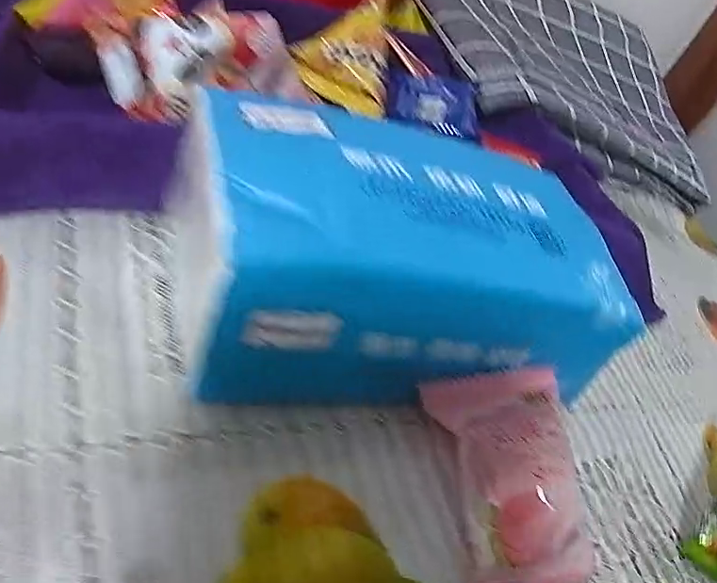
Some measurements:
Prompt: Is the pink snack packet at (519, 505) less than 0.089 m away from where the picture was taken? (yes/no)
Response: no

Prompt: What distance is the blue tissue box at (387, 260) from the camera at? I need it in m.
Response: 0.146

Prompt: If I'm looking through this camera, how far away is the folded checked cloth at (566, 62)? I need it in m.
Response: 0.484

